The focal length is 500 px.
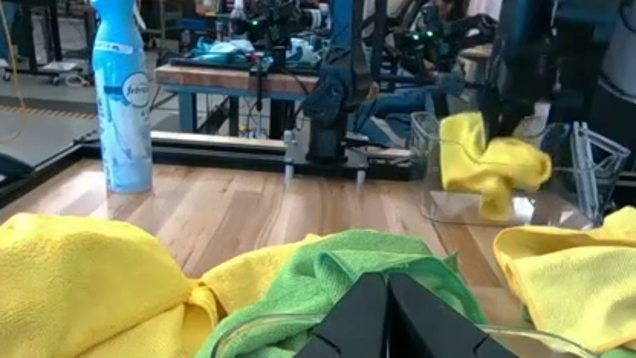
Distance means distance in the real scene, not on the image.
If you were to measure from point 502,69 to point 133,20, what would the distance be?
1.418 feet

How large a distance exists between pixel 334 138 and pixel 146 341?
1.518 feet

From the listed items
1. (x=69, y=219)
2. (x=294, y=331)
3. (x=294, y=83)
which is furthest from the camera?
(x=294, y=83)

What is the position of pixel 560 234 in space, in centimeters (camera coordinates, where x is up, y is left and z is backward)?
(-4.9, -21.3, -42.0)

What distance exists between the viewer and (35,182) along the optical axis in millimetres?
641

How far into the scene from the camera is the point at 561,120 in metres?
0.71

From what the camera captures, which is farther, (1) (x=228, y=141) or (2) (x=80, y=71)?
(2) (x=80, y=71)

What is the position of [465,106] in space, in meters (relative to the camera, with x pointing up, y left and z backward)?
(0.091, -0.186, -0.618)

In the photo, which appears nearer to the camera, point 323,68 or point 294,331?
point 294,331

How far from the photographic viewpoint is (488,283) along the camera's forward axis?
0.47 meters

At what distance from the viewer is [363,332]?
0.242ft

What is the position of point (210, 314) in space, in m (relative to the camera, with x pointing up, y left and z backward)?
(-0.102, 0.081, -0.372)

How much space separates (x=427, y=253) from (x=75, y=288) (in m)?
0.27

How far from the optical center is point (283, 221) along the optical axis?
594mm

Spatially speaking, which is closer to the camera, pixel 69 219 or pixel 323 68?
pixel 69 219

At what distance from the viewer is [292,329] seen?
0.33 m

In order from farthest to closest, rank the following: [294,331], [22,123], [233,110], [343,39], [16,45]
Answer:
[16,45] → [22,123] → [233,110] → [343,39] → [294,331]

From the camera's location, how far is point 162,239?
1.726 feet

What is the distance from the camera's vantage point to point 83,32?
4.96m

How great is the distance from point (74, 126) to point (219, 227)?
382.3 cm

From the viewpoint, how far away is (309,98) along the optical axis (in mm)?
740

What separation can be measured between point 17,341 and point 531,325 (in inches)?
15.06

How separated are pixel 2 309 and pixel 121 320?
0.262 ft
